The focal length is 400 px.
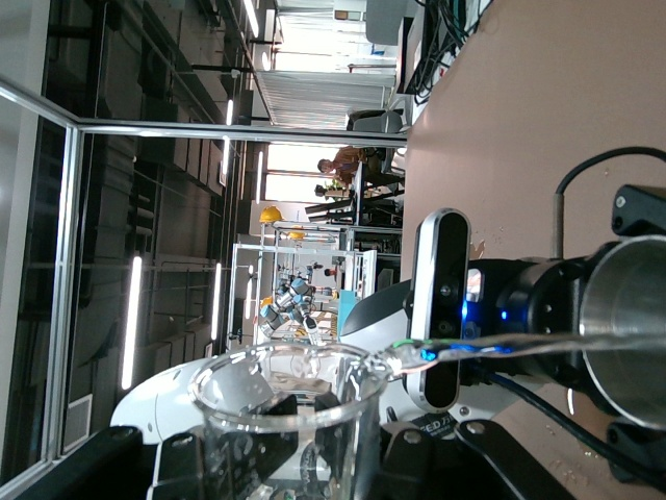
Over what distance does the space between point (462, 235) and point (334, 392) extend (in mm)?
123

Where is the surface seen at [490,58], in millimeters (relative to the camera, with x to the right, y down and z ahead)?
(262, -325, 675)

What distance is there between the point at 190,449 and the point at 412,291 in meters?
0.180

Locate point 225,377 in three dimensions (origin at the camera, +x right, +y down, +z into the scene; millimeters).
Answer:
(-36, 41, 130)

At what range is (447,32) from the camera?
0.892 meters

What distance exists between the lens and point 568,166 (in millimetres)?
433

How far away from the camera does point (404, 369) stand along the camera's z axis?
193mm

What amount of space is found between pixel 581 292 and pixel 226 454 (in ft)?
0.546

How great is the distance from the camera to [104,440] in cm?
10.0

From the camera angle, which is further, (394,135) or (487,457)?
(394,135)

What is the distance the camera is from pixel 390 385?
27.5 centimetres

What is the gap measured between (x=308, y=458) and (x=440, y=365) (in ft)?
0.417

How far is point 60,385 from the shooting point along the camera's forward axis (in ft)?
4.363

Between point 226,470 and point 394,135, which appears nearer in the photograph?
point 226,470

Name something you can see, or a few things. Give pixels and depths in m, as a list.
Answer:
- cup [624,322]: 0.163 m

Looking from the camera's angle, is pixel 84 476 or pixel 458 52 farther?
pixel 458 52

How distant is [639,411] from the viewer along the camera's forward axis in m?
0.154

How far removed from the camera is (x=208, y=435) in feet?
0.340
